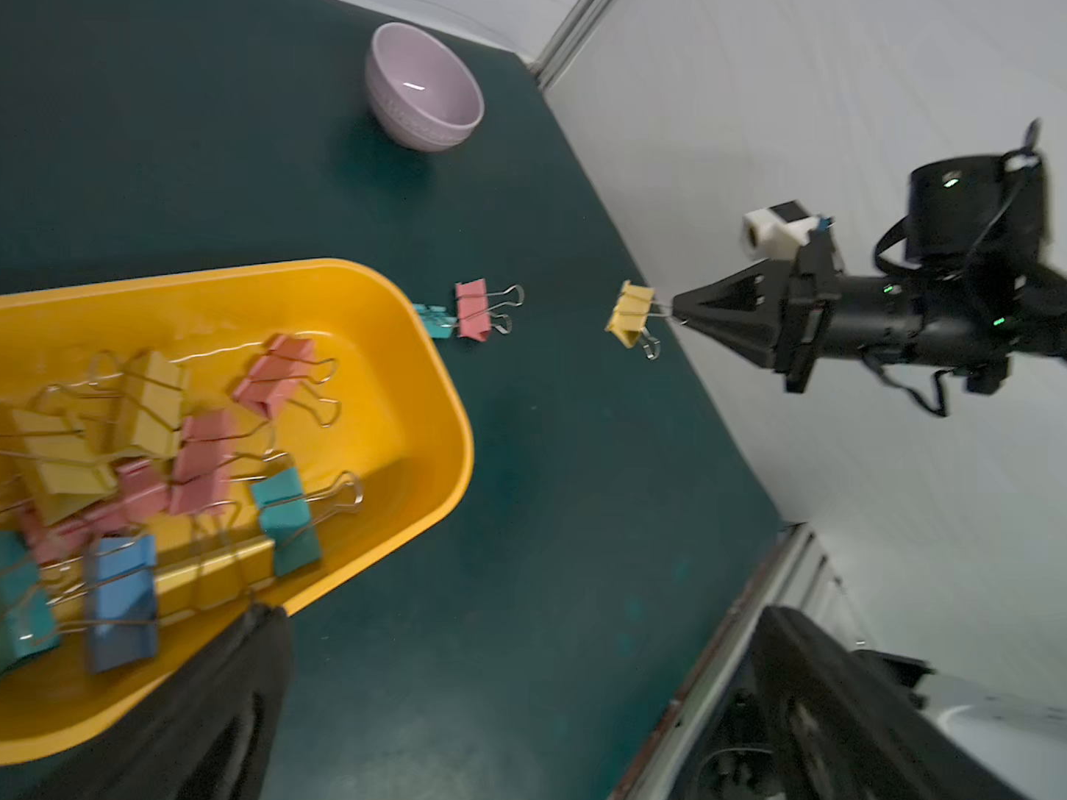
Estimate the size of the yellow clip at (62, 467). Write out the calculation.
True size ≈ 5.1 cm
Opposite edges: (35, 412), (83, 508)
Apparent size = √((83 - 35)² + (508 - 412)²) = 107 px
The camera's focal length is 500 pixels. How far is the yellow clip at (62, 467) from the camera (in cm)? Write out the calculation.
Depth = focal length × true size / apparent size = 500 × 5.1 / 107 = 23.8 cm
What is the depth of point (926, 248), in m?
0.317
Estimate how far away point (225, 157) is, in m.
0.365
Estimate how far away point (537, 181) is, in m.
0.612
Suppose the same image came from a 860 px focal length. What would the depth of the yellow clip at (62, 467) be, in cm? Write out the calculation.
Depth = focal length × true size / apparent size = 860 × 5.1 / 107 = 41.0 cm
